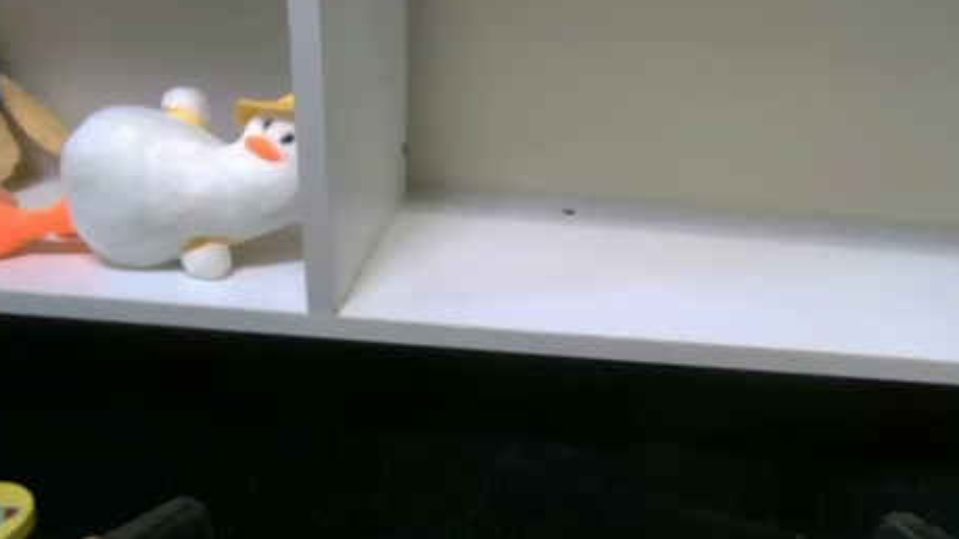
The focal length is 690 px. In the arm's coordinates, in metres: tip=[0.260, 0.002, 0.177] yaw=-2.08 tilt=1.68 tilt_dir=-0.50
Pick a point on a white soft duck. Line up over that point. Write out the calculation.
White soft duck: at (172, 193)
Going straight down, the gripper lands: below the picture
Offset right in the picture: about -0.207 m
Offset up in the picture: about 0.248 m
Picture right, in the arm's axes = (cos(yaw), sin(yaw)) = (cos(-2.08), sin(-2.08)) = (-0.487, -0.873)
Picture up, in the arm's axes = (-sin(yaw), cos(yaw)) = (0.873, -0.487)
Move = offset right * picture right + offset up * picture up = -0.207 * (-0.487, -0.873) + 0.248 * (0.873, -0.487) = (0.317, 0.060) m
Goal = tip + move = (0.260, 0.002) + (0.317, 0.060) = (0.577, 0.062) m
Length of the move = sqrt(0.317^2 + 0.060^2) = 0.323 m
Already lined up (within 0.02 m)? 0.323 >= 0.02, so no
